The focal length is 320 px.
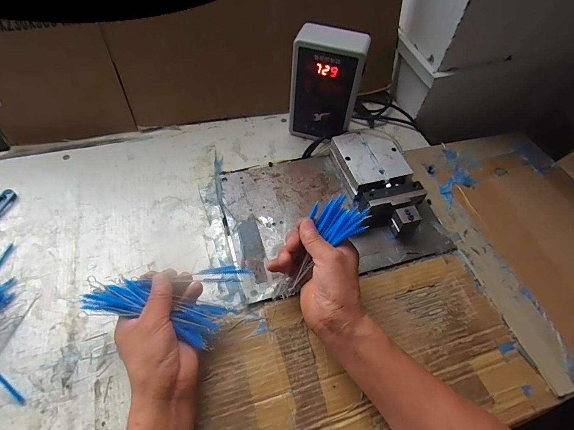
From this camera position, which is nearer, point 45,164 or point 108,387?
point 108,387

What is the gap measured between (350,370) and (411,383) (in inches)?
2.34

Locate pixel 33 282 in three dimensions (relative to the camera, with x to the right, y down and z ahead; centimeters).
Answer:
(-33.6, 8.9, 42.9)

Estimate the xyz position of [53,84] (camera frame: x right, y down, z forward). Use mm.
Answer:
(-389, -219, 540)

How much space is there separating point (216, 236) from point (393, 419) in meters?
0.316

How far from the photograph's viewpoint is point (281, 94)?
0.622 metres

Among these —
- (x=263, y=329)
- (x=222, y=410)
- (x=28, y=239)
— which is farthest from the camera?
(x=28, y=239)

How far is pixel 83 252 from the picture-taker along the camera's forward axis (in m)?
0.459

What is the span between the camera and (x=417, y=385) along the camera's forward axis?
0.312 meters

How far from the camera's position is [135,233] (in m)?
0.482

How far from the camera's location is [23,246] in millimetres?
460

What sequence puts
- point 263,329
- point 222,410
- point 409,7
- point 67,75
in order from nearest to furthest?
point 222,410, point 263,329, point 67,75, point 409,7

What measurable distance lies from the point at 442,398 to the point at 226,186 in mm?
396

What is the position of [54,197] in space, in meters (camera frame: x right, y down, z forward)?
(-0.368, -0.028, 0.511)

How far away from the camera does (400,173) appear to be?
0.510 m

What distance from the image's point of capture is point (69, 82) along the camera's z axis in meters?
0.542

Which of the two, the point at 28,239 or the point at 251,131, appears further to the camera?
the point at 251,131

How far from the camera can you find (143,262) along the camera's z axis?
17.96 inches

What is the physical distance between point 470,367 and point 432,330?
0.182 ft

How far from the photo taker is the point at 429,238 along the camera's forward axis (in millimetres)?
486

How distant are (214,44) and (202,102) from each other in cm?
10.4

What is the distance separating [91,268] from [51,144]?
0.282 meters

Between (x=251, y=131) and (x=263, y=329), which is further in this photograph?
(x=251, y=131)
